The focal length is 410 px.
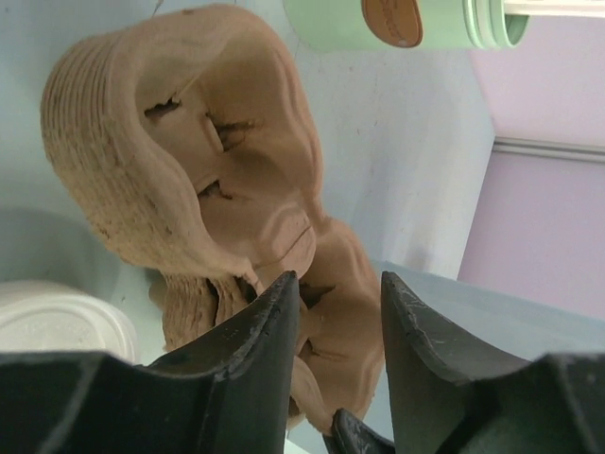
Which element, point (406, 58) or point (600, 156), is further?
point (600, 156)

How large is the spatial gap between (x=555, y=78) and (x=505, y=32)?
1.595 ft

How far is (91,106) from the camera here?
14.0cm

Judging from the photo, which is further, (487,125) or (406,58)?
(487,125)

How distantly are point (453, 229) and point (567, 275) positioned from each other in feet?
0.90

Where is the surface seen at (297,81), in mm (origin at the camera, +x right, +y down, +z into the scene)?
(-2, -74, 207)

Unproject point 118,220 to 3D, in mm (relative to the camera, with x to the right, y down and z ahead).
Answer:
(-68, -2, 158)

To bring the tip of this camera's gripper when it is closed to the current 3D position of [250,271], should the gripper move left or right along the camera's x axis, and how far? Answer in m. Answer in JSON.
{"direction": "left", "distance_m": 0.034}

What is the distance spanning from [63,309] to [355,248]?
14.9 cm

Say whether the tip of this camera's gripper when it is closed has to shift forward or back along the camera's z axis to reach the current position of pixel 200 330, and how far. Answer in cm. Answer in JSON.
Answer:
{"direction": "forward", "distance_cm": 4.4}

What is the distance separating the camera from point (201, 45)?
6.57 inches

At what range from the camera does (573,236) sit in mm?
802

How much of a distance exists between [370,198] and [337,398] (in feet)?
0.97

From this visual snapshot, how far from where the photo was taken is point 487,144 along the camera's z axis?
838 millimetres

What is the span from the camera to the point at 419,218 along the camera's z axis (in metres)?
0.61

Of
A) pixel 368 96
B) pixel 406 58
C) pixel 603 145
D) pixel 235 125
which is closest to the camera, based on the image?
pixel 235 125

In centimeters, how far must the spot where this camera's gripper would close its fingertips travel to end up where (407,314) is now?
5.4

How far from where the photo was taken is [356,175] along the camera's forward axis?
43.6 cm

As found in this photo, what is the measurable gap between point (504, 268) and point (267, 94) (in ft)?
2.72

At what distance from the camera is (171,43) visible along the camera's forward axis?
0.506 feet

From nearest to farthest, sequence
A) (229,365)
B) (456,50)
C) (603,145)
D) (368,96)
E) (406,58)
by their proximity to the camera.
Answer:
1. (229,365)
2. (368,96)
3. (406,58)
4. (456,50)
5. (603,145)

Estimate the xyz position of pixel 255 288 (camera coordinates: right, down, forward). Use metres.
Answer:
(-0.019, 0.026, 0.175)

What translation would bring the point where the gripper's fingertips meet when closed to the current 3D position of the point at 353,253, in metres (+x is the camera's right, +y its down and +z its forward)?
(0.016, -0.003, 0.083)

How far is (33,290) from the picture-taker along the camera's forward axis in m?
0.18

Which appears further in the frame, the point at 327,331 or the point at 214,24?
the point at 327,331

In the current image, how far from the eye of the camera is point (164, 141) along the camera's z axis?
0.20 m

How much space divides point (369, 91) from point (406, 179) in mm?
163
